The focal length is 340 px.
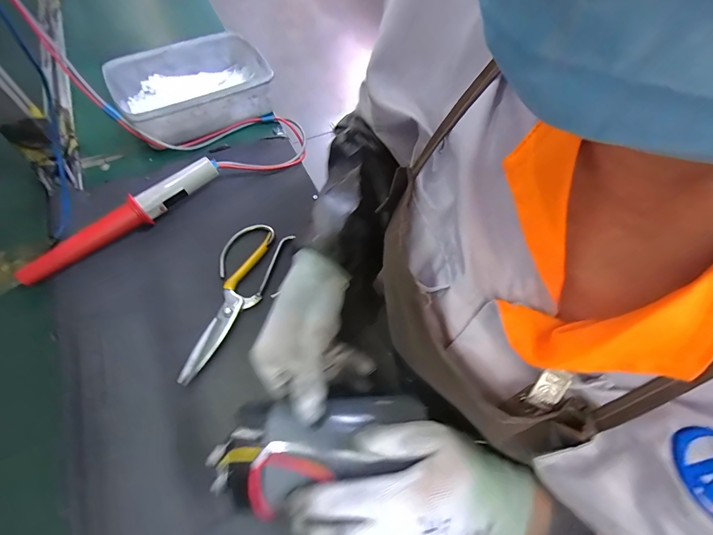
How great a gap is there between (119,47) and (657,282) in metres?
1.302

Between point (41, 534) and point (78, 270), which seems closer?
point (41, 534)

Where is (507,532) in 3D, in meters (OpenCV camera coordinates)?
(0.108, 0.189, 0.240)

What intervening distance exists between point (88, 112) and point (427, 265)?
0.627m

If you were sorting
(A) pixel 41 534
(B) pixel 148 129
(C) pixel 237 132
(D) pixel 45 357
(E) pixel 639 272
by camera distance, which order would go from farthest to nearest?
(C) pixel 237 132 → (B) pixel 148 129 → (D) pixel 45 357 → (A) pixel 41 534 → (E) pixel 639 272

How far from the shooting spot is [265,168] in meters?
0.492

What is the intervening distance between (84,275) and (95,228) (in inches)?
2.25

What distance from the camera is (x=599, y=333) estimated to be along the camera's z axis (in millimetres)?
135

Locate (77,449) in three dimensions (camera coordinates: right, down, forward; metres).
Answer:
(-0.262, 0.171, 0.316)

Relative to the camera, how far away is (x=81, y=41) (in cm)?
81.3

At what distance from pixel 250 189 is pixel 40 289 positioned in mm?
267

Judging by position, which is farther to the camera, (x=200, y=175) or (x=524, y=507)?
(x=200, y=175)

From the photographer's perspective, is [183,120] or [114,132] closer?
[183,120]

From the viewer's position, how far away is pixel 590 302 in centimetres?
16.5

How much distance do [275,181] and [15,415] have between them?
1.248ft

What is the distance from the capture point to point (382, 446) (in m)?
0.232

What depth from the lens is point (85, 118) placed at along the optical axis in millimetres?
538

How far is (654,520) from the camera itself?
14.4 cm

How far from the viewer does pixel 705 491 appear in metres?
0.126

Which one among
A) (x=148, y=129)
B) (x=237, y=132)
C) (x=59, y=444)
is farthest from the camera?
(x=237, y=132)

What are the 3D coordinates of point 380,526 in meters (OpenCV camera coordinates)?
(0.016, 0.167, 0.217)

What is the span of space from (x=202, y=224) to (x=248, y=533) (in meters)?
0.343

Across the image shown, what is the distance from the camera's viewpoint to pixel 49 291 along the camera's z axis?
1.258ft
